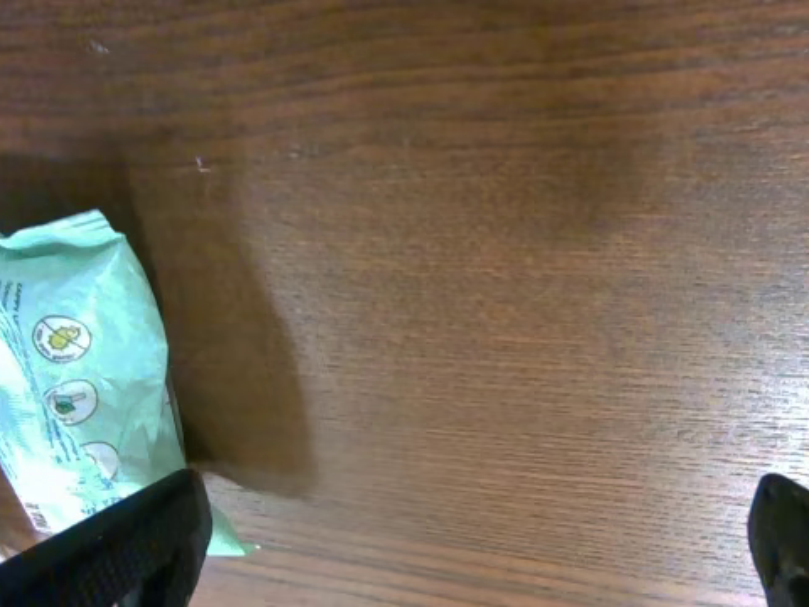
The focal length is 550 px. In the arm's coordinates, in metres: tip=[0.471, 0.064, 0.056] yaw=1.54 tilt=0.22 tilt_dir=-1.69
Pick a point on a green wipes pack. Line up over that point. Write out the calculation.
Green wipes pack: at (51, 321)
Going straight down, the gripper lands at: (525, 340)
Gap right in the picture ≈ -0.128 m
Gap up in the picture ≈ 0.004 m
Picture right, in the arm's axes = (cos(yaw), sin(yaw)) = (cos(1.54), sin(1.54)) = (0.031, 1.000)
Picture up, in the arm's axes = (-sin(yaw), cos(yaw)) = (-1.000, 0.031)
Move = gap right * picture right + gap up * picture up = -0.128 * (0.031, 1.000) + 0.004 * (-1.000, 0.031) = (-0.008, -0.128) m
Target = tip + move = (0.471, 0.064) + (-0.008, -0.128) = (0.463, -0.064) m
Distance to move = sqrt((-0.008)^2 + (-0.128)^2) = 0.128 m
Lined up to begin with (within 0.02 m)? 0.128 >= 0.02, so no
